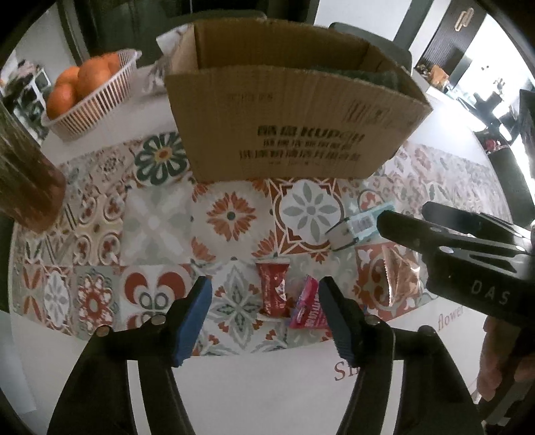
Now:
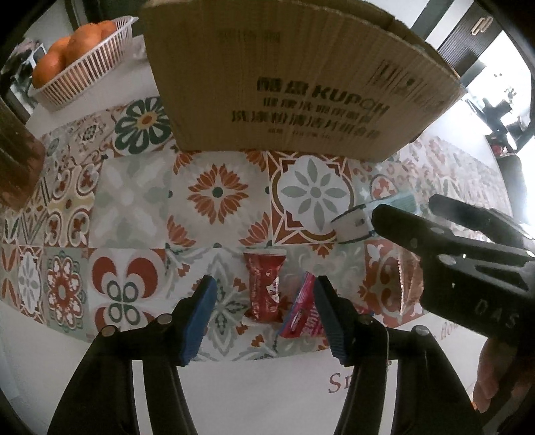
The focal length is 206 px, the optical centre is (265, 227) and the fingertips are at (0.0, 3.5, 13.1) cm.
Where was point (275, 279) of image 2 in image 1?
[281, 281]
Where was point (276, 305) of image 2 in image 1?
[284, 303]
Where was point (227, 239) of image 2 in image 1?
[242, 253]
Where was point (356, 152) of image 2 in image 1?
[344, 172]
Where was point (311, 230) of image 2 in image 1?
[309, 241]
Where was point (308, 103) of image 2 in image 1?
[298, 141]
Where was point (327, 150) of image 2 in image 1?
[318, 174]
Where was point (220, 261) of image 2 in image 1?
[237, 271]
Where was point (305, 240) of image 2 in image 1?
[305, 250]
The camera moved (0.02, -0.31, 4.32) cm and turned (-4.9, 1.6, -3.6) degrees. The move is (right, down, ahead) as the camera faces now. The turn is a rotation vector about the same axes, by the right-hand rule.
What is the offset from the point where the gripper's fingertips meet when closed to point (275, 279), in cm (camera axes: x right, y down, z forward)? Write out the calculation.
In image 1: (281, 281)
Lens distortion: too large to triangulate
Estimated depth ≈ 15.2 cm
Right of the camera = (x - centre x) · depth / focal length = (275 - 265) · 15.2 / 206 = 0.7 cm
Down from the camera = (y - centre y) · depth / focal length = (279 - 227) · 15.2 / 206 = 3.8 cm
From the fingertips = (right, down, depth) - fingertips = (0.7, 3.8, 15.2) - (0.0, 3.5, 13.1) = (0.7, 0.3, 2.1) cm
Between the fingers? no
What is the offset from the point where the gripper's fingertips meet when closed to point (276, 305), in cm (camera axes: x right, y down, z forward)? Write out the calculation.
In image 1: (284, 303)
Lens distortion: small
With the camera's turn undone = (284, 303) rotated by (4.9, -1.6, 3.6) degrees = (274, 284)
Shift in y = 284 - 305 = -21 px
Pixels from centre = 284 - 227 = 57 px
Depth = (focal length · move down - pixels from centre · move ahead) / shift = (206 · (-0.31) - 57 · 4.32) / (-21) = (-63.86 - 246.24) / (-21) = -310.1 / (-21) = 14.8 cm
Right of the camera ≈ 0.9 cm
Down from the camera ≈ 5.9 cm
From the fingertips = (right, down, depth) - fingertips = (0.9, 5.9, 14.8) - (0.0, 3.5, 13.1) = (0.9, 2.4, 1.7) cm
Between the fingers? no
